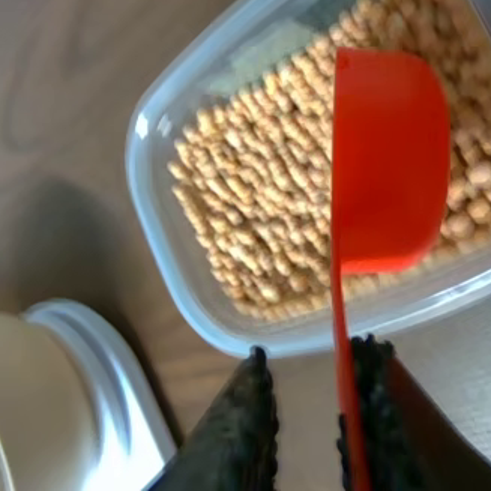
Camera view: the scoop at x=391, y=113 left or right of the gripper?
right
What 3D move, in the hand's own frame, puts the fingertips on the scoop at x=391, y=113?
right 24 mm, up 42 mm and forward 61 mm
